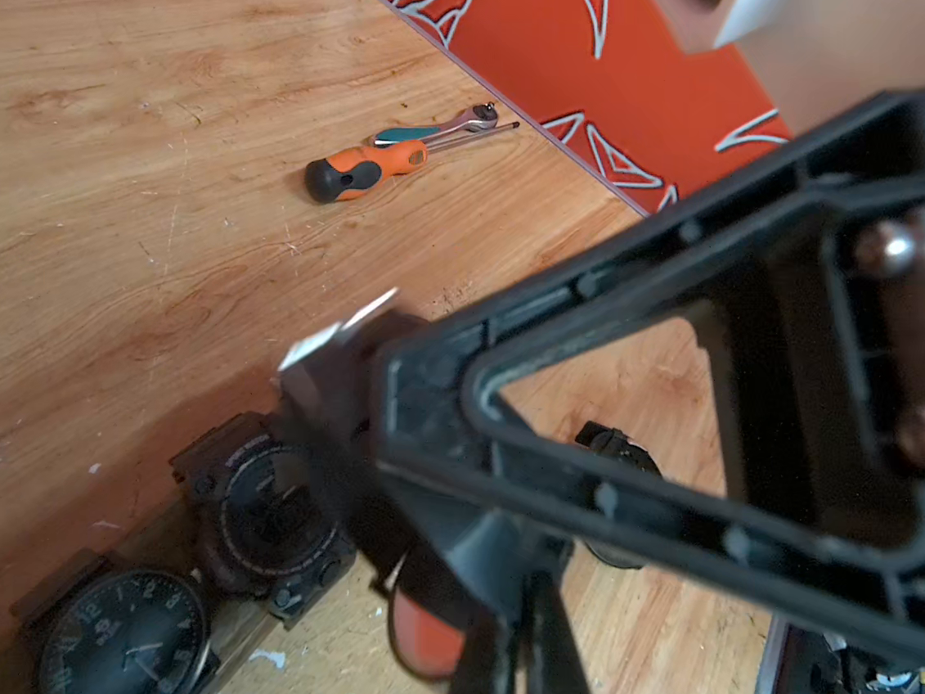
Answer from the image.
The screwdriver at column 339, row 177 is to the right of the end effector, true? no
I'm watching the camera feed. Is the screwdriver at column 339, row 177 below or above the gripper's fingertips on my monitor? above
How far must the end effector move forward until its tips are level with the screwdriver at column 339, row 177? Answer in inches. 8.2
